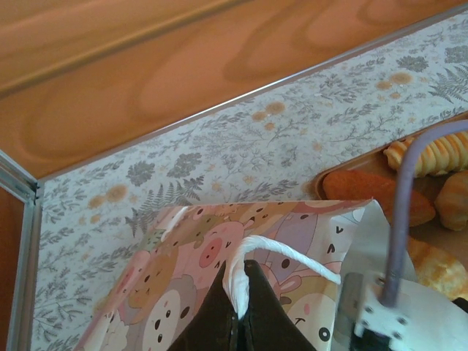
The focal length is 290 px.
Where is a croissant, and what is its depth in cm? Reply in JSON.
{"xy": [450, 202], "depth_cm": 36.8}
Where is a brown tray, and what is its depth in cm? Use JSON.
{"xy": [373, 162], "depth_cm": 46.0}
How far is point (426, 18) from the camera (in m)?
0.70
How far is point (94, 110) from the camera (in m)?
0.57
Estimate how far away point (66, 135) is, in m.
0.58
